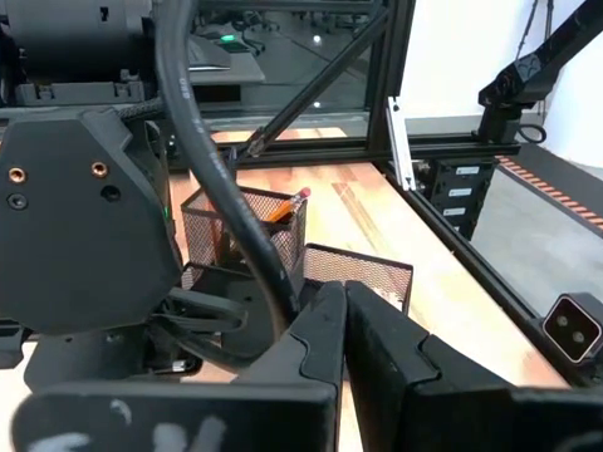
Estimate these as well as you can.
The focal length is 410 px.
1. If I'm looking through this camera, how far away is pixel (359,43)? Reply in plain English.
The range from the camera to pixel (359,43) is 59.4 cm.
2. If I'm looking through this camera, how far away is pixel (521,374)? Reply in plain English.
The range from the camera to pixel (521,374) is 34.4 cm.
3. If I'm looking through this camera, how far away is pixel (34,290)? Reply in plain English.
The range from the camera to pixel (34,290) is 14.0 cm.
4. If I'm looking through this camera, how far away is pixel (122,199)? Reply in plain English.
The range from the camera to pixel (122,199) is 13.6 cm.
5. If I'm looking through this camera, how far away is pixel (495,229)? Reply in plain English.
The range from the camera to pixel (495,229) is 211.3 cm.
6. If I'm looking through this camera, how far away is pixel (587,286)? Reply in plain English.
The range from the camera to pixel (587,286) is 174.0 cm.
